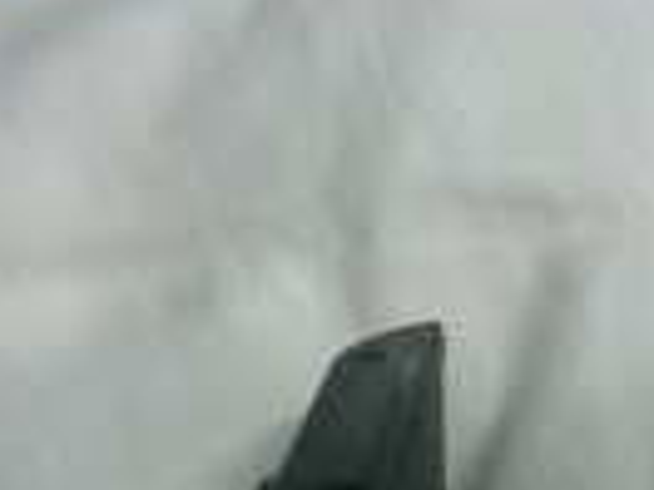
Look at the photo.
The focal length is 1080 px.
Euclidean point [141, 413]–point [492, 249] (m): 0.062
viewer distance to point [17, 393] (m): 0.171
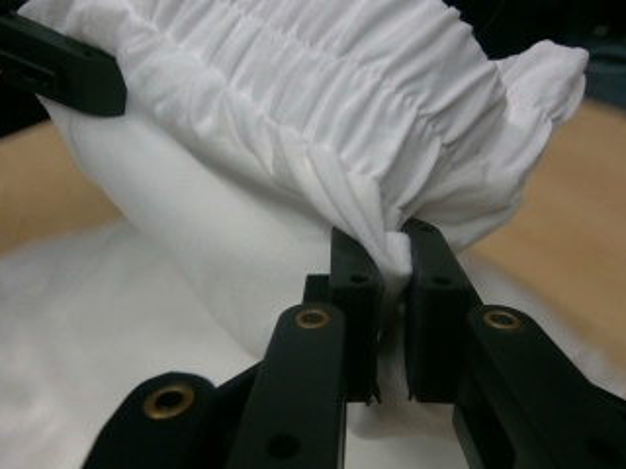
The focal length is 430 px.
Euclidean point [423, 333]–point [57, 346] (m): 0.288
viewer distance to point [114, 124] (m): 0.153
